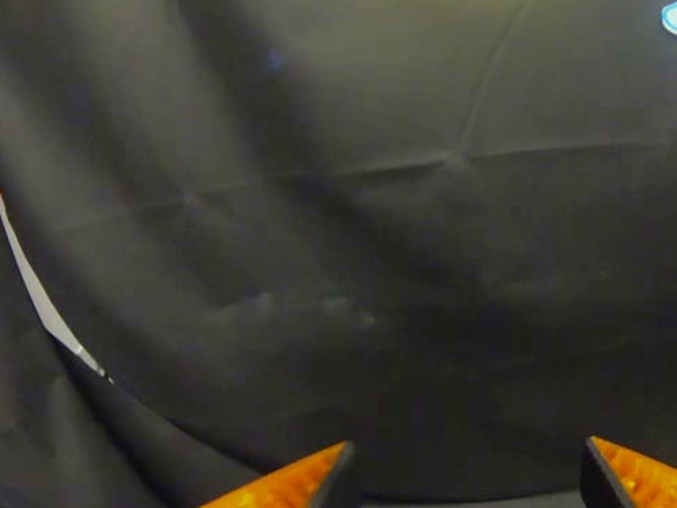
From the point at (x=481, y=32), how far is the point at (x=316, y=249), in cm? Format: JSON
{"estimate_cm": 38.4}
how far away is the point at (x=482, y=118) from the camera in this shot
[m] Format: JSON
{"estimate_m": 0.525}
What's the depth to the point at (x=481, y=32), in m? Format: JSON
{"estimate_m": 0.472}
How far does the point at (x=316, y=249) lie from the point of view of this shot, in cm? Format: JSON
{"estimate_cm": 61.5}
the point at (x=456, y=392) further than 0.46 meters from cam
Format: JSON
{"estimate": true}
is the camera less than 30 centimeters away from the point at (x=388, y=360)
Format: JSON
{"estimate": false}
